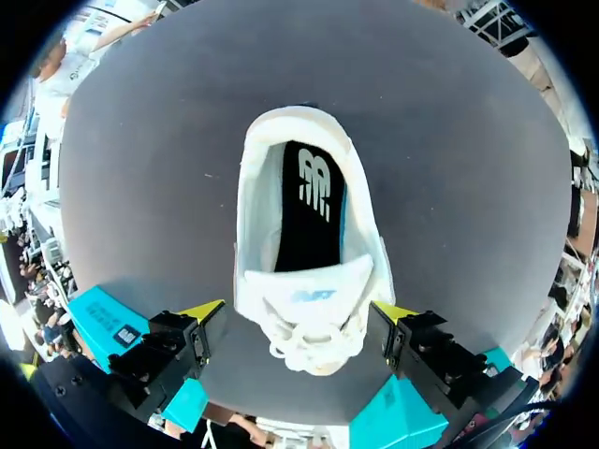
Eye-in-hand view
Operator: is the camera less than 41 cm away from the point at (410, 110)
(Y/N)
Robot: Y
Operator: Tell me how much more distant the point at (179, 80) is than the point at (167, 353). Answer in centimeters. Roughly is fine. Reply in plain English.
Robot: The point at (179, 80) is 13 cm farther back.
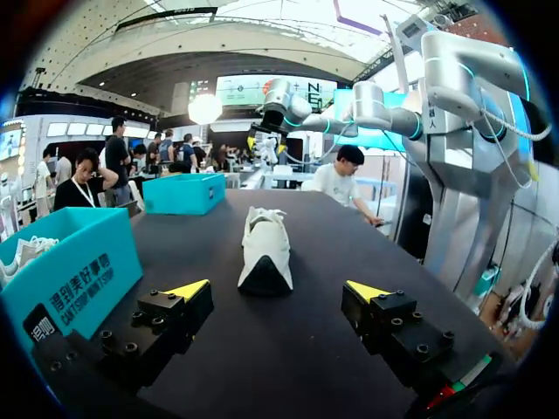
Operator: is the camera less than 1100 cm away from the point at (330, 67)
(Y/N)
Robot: Y
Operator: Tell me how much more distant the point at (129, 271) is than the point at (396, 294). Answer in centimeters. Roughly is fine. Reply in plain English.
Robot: The point at (129, 271) is 18 cm farther back.
